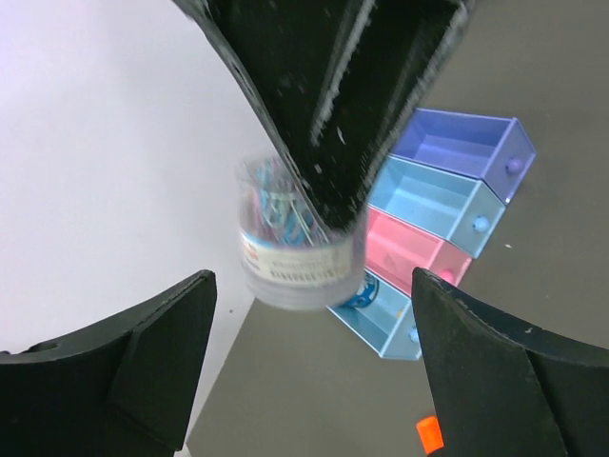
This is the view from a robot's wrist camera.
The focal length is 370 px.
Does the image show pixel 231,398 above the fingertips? No.
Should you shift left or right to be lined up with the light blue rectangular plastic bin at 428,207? My answer: right.
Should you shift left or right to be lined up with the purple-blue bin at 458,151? My answer: right.
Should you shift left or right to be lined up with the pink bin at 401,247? My answer: right.
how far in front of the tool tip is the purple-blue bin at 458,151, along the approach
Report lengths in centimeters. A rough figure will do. Something like 34 cm.
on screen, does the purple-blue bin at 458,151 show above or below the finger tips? The purple-blue bin at 458,151 appears above the finger tips in the shot.
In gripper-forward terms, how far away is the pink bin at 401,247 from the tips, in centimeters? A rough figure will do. Around 24 cm forward.
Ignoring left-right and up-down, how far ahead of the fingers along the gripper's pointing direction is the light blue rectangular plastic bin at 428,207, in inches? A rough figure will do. 11 in more.
